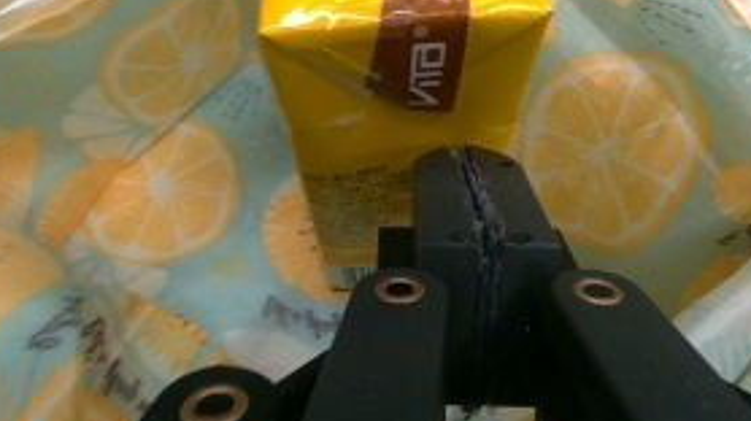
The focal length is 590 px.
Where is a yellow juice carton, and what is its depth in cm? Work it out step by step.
Location: (403, 12)
Endpoints: (268, 62), (530, 62)
Span in the image = 530 - 268 = 262 px
Physical span ≈ 4.5 cm
Depth = focal length · physical span / span in the image = 590 · 4.5 / 262 = 10.1 cm
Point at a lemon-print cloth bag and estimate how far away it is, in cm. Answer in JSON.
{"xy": [14, 335], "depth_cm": 10.6}
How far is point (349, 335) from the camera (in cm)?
6.3
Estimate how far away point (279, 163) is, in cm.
18.4
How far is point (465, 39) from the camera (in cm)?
9.8
